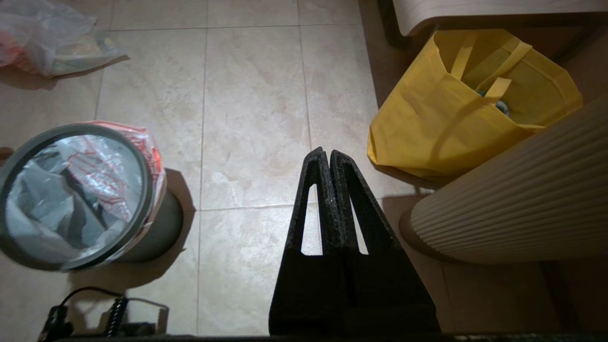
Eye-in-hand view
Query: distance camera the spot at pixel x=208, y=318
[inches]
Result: Estimated at 28.1 inches.
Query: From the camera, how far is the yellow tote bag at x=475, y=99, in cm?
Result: It's about 52.6 centimeters away.
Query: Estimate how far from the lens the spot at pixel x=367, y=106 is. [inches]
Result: Approximately 36.2 inches.
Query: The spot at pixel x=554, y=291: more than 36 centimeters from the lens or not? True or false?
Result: true
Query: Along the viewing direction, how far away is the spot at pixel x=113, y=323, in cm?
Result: Maybe 47.8 centimeters.
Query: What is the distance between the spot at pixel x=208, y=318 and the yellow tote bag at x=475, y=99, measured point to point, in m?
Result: Estimated: 0.726 meters.
